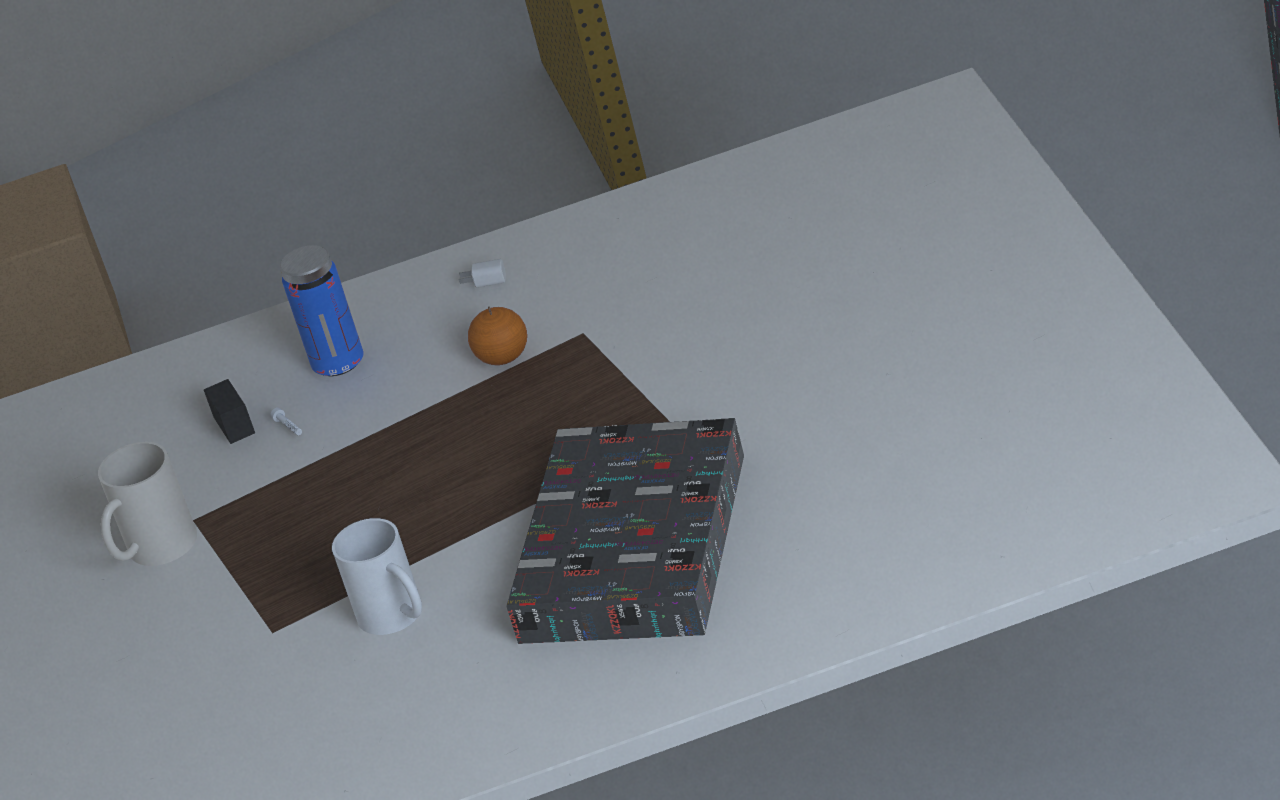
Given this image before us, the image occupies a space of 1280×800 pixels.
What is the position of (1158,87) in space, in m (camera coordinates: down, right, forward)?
(-0.518, 0.859, 5.490)

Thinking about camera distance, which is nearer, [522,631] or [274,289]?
[522,631]

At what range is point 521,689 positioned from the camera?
330.4cm

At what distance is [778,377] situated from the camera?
3.623m

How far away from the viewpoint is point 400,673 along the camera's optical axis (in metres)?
3.363

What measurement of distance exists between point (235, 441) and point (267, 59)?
99.70 inches

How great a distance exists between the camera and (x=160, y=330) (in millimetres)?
5549

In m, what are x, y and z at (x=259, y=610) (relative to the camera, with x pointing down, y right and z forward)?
(0.222, -0.401, 3.492)

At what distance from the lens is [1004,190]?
3814mm

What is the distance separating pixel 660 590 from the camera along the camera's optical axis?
129.75 inches

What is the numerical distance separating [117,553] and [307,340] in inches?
14.56

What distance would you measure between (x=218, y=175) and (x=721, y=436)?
2.610m

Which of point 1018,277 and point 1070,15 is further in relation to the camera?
point 1070,15

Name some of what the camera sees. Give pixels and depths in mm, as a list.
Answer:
- jar (321, 311): 3743 mm

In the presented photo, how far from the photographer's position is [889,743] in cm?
439.1

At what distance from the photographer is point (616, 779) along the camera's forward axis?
4.448 m

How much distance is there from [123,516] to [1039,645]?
1.446 m

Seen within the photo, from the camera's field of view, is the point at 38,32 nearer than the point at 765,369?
No
